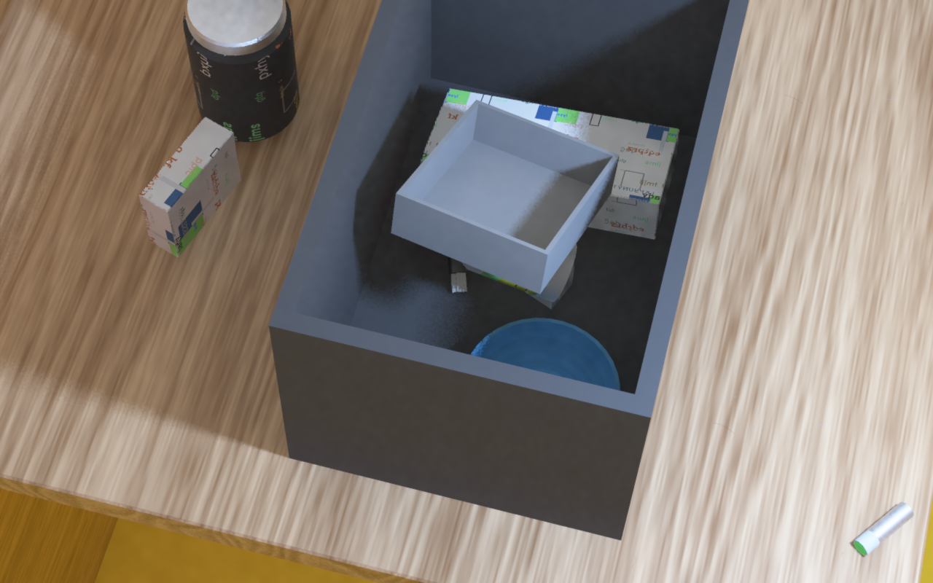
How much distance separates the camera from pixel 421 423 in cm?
135.7

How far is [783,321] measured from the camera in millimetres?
1541

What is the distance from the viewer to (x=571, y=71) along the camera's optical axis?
1.582m

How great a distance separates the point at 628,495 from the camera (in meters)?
1.373

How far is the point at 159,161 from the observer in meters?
1.601

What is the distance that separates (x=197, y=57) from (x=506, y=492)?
16.65 inches

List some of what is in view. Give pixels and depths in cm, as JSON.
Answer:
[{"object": "plug", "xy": [457, 275], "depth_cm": 153.6}, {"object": "box", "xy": [190, 186], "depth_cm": 150.9}]

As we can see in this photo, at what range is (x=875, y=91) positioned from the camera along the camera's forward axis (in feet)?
5.407

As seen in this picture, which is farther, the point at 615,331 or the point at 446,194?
the point at 615,331

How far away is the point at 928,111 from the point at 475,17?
401 mm

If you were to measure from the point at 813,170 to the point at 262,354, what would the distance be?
0.482 metres

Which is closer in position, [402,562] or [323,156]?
[402,562]

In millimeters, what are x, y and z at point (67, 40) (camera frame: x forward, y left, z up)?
(1658, 343, 216)

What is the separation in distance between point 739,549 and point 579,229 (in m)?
0.270

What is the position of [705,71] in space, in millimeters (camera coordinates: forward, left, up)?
(1535, -190, 175)

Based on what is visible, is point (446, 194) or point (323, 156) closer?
point (446, 194)

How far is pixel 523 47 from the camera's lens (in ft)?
5.150

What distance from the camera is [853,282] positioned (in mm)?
1559
